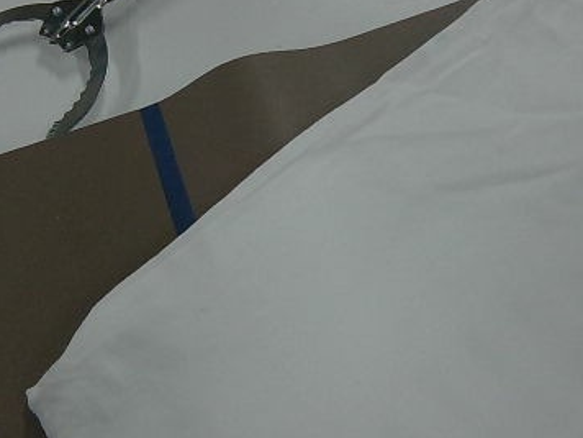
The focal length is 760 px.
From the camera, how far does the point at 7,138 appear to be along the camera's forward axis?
0.505 m

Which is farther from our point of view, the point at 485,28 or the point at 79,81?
the point at 79,81

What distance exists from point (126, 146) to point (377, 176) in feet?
0.393

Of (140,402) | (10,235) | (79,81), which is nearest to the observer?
(140,402)

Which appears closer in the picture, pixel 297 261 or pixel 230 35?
pixel 297 261

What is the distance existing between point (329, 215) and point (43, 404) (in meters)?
0.139

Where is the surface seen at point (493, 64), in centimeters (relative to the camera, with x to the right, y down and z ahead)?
(9.6, -7.4, 36.4)

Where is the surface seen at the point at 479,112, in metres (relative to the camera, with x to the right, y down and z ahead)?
(0.086, -0.049, 0.351)

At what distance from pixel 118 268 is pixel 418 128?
14.8 cm

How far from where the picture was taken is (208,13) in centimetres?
55.1

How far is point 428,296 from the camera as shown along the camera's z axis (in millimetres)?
307

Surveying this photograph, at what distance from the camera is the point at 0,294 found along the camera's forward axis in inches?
12.84

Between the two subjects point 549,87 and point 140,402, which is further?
point 549,87

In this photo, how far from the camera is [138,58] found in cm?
53.4

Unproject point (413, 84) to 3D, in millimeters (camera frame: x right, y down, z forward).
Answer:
(58, -64, 362)

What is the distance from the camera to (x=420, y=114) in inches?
13.91

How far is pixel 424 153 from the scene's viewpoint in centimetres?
34.3

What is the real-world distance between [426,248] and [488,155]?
0.055 m

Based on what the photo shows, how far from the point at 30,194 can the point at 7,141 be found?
17.2 centimetres

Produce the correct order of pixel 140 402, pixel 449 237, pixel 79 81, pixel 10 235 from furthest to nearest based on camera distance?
1. pixel 79 81
2. pixel 10 235
3. pixel 449 237
4. pixel 140 402

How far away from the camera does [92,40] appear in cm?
53.1

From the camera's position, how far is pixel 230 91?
0.369 meters
